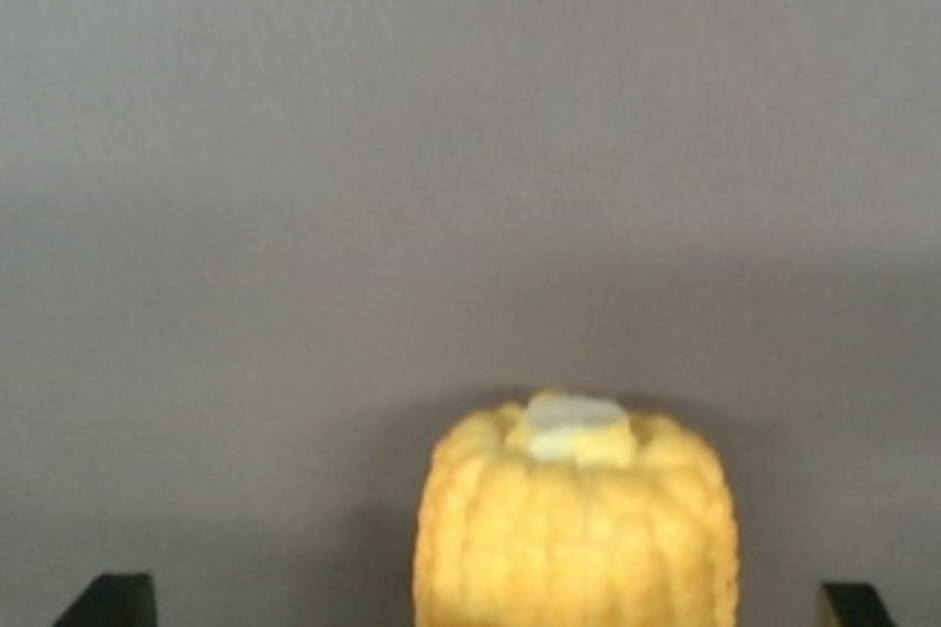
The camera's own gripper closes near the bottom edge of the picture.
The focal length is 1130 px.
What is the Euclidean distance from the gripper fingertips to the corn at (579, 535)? 1.6 cm.
